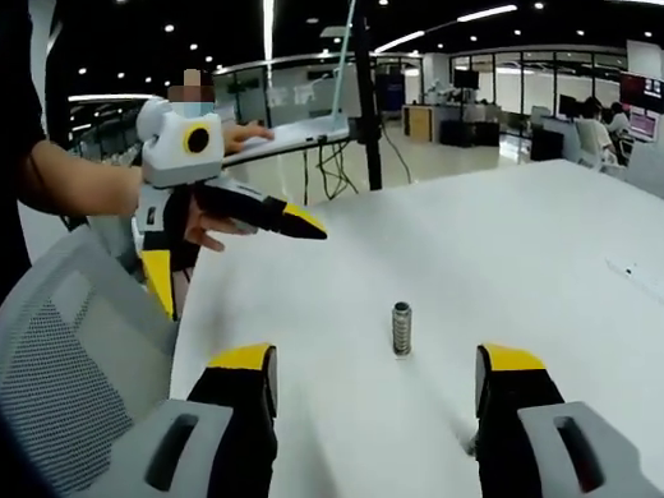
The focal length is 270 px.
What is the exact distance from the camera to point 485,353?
0.124m

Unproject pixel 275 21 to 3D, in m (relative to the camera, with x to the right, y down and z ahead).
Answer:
(-1.208, -4.068, 3.561)

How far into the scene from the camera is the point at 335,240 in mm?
426

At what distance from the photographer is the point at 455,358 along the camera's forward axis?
0.210 meters

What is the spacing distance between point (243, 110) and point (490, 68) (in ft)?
18.020

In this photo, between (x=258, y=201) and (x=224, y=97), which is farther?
(x=224, y=97)

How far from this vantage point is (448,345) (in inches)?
8.80

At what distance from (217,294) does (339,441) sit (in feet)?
0.823

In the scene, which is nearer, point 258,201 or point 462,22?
point 258,201

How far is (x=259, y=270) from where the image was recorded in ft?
1.258

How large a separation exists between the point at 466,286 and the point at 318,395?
203 millimetres

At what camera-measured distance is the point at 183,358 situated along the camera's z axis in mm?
249

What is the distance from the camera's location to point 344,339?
0.255 meters

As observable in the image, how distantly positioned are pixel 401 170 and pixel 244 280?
3.284m

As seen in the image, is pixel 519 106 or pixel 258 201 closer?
pixel 258 201

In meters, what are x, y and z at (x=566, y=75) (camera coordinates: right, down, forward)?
(4.439, -3.352, 2.919)

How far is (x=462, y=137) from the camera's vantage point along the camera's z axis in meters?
4.137

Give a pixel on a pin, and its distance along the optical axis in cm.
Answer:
[401,328], 21.6 cm

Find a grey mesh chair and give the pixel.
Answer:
(63, 364)
